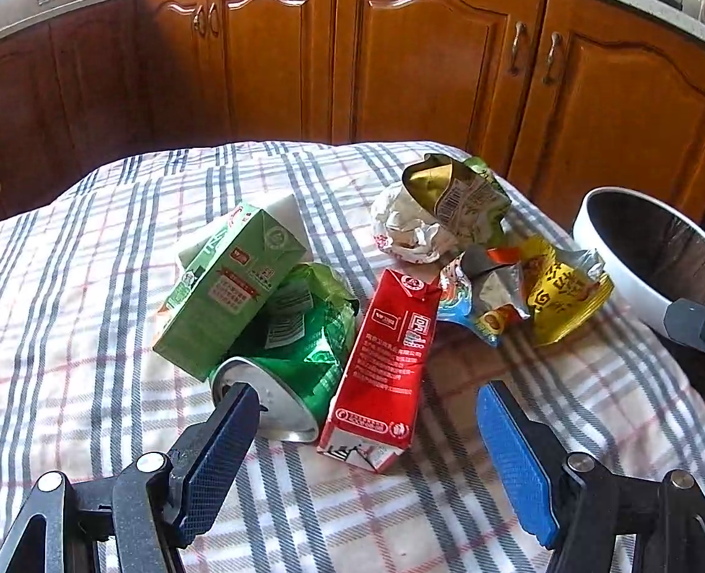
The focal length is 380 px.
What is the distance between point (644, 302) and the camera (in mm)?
228

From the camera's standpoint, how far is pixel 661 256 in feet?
1.14

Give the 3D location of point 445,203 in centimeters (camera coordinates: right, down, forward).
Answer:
(4.8, -4.4, 19.2)

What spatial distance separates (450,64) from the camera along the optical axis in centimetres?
67.4

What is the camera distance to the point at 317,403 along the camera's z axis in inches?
5.73

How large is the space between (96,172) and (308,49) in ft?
1.96

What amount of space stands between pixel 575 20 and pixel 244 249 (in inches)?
28.40

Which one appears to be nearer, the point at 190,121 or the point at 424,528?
the point at 424,528

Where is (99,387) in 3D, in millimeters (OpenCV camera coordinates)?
(-147, 58, 180)

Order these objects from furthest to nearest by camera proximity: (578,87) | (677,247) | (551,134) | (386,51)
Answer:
1. (386,51)
2. (551,134)
3. (578,87)
4. (677,247)

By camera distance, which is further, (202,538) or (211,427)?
(202,538)

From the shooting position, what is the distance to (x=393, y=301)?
6.90 inches

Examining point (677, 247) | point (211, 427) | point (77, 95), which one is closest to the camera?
point (211, 427)

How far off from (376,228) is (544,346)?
0.454 ft

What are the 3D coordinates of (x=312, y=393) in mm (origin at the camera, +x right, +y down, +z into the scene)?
(-16, 42, 146)

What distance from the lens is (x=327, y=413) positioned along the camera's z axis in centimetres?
14.7

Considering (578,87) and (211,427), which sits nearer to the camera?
(211,427)

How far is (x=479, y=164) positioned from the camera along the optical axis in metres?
0.27

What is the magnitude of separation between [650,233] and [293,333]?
1.385 feet

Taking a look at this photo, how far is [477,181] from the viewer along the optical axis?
195 mm

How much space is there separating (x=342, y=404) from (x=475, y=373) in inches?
3.75

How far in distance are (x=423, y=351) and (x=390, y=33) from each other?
0.78m

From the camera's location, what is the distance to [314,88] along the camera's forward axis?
34.53 inches
